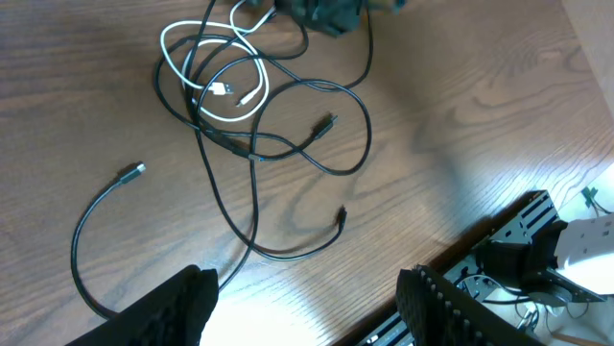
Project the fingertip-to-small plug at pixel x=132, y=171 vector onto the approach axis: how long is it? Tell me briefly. Estimated 22.4 centimeters.
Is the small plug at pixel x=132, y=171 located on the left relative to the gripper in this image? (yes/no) Yes
